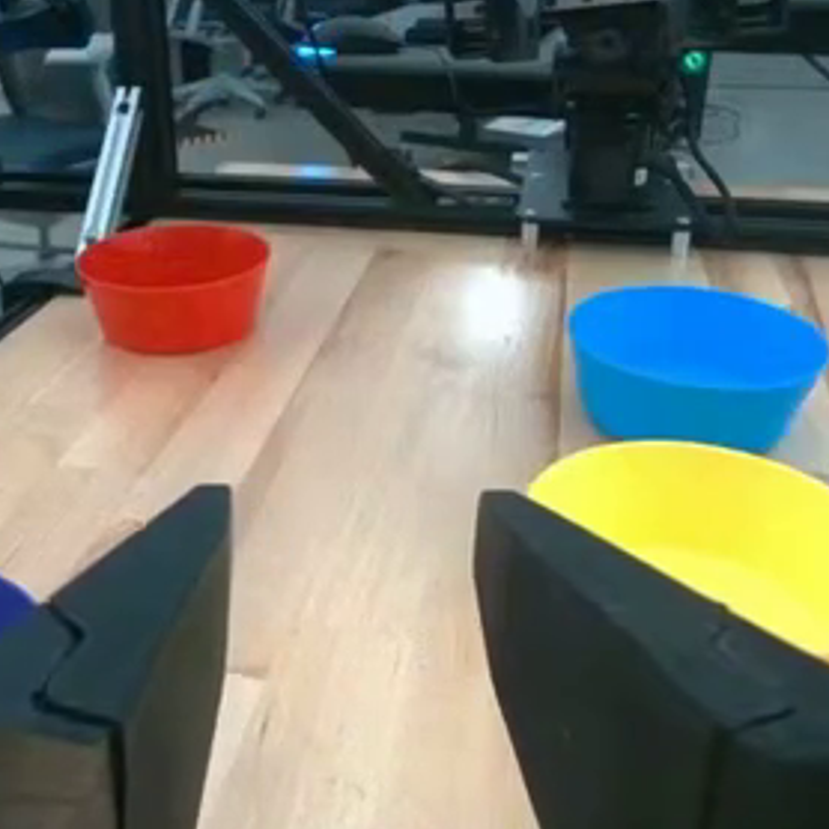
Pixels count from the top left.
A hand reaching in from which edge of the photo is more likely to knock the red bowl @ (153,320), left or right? left
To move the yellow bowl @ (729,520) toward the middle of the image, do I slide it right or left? left
